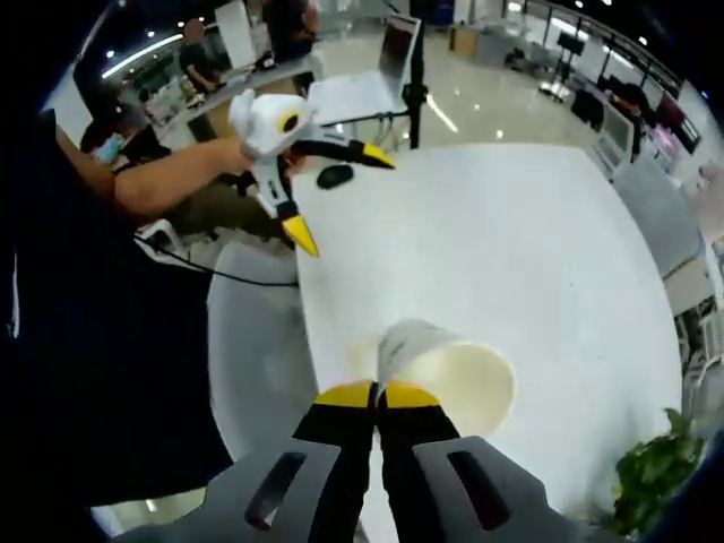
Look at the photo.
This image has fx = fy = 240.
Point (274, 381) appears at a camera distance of 36.3 cm.
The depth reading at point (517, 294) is 42.9 cm.
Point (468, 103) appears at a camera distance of 214.9 cm.
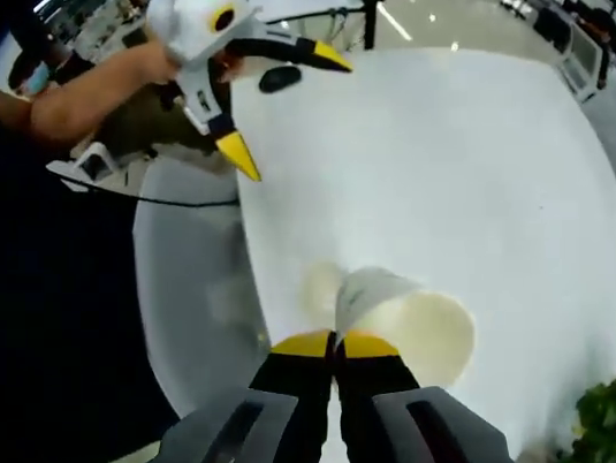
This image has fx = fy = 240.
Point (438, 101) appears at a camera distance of 41.9 cm.
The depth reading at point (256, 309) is 40.9 cm.
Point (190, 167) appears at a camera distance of 34.4 cm.
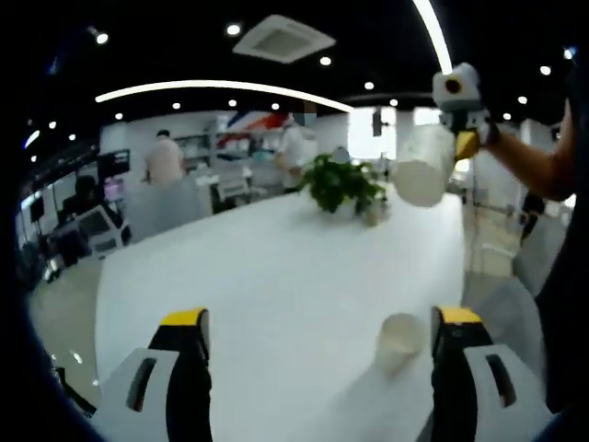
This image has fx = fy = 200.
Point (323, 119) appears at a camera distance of 631.3 cm.
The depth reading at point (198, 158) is 411.8 cm.
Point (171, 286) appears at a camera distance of 44.4 cm.
